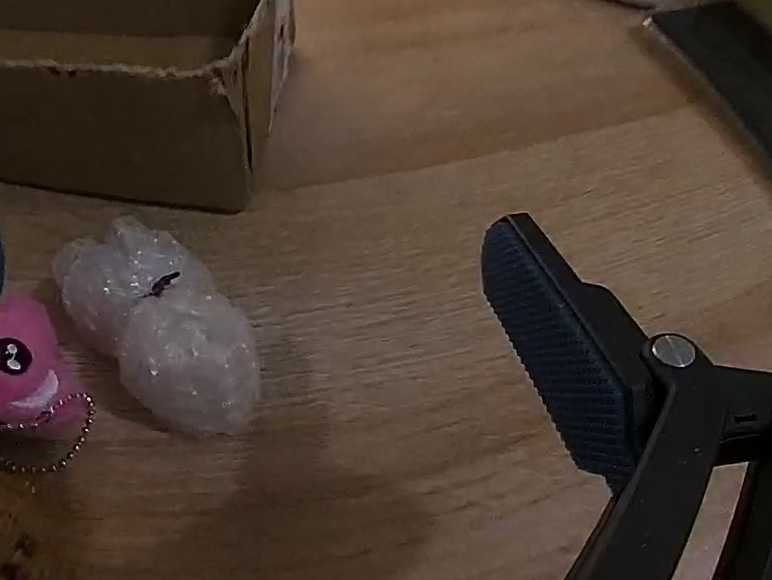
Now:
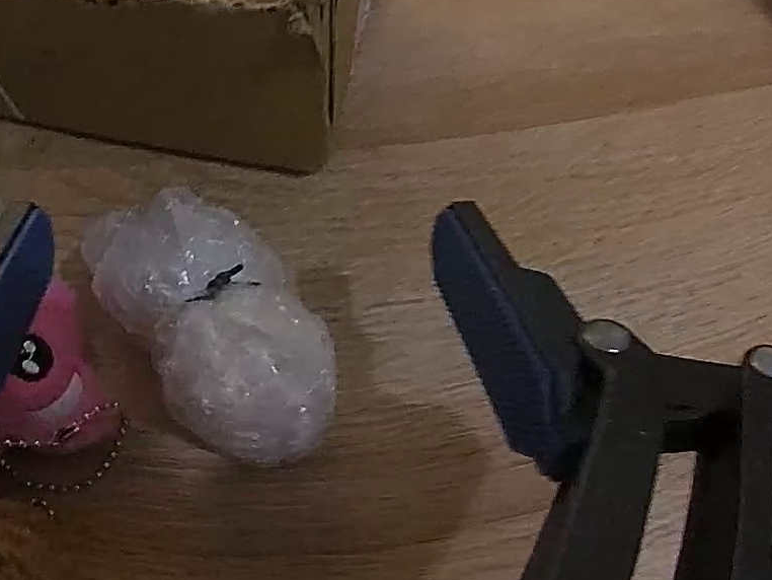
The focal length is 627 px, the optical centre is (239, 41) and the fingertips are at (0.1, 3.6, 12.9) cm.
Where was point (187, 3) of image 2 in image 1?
[130, 73]
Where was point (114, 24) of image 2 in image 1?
[71, 93]
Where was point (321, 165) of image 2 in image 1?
[245, 205]
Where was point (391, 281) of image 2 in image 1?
[307, 293]
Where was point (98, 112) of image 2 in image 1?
[59, 166]
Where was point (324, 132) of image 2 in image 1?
[245, 177]
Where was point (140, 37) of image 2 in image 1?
[92, 102]
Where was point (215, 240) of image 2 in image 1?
[157, 254]
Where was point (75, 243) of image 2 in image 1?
[46, 272]
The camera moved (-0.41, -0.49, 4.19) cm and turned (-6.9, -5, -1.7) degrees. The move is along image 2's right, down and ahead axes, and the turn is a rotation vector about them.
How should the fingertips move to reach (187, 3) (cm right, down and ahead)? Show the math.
Same point in image 1: (130, 73)
Lens distortion: small
With the camera's turn undone = (130, 73) rotated by (6.9, 5, 1.7) degrees = (186, -5)
Shift in y = -5 - 3 = -8 px, too small to triangulate
Depth by eye ≈ 14.5 cm
Right of the camera = (x - centre x) × depth / focal length = (187 - 239) × 14.5 / 627 = -1.2 cm
Down from the camera = (y - centre y) × depth / focal length = (3 - 41) × 14.5 / 627 = -0.9 cm
From the fingertips = (right, down, depth) - fingertips = (-1.2, -0.9, 14.5) - (0.1, 3.6, 12.9) = (-1.3, -4.5, 1.6) cm
Is that point where the fingertips would close? no
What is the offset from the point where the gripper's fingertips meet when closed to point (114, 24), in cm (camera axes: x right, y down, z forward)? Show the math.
Same point in image 1: (71, 93)
Lens distortion: too large to triangulate
Depth by eye ≈ 15.7 cm
Right of the camera = (x - centre x) × depth / focal length = (114 - 239) × 15.7 / 627 = -3.1 cm
Down from the camera = (y - centre y) × depth / focal length = (24 - 41) × 15.7 / 627 = -0.4 cm
From the fingertips = (right, down, depth) - fingertips = (-3.1, -0.4, 15.7) - (0.1, 3.6, 12.9) = (-3.2, -4.0, 2.8) cm
Is that point where the fingertips would close? no
